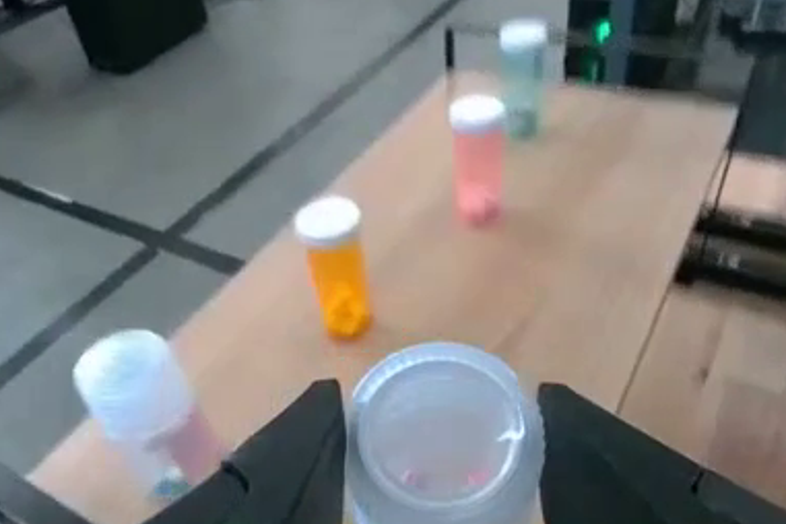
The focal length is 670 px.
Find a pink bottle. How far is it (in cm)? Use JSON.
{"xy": [475, 110], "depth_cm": 31.6}
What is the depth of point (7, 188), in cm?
243.1
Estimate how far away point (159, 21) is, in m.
3.022
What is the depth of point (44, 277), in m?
2.010
